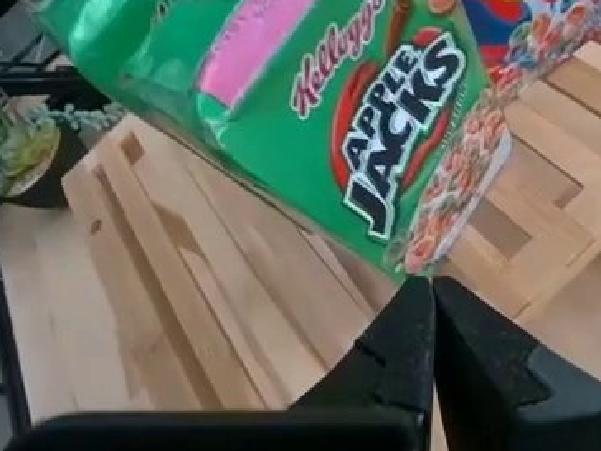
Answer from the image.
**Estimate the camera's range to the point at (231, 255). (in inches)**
10.3 inches

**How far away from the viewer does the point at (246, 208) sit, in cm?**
26.8 centimetres

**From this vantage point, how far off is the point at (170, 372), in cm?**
25.1 centimetres

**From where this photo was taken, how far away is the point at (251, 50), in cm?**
11.0 centimetres

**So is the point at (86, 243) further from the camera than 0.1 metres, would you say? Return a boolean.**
true

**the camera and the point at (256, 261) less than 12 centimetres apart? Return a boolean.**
false

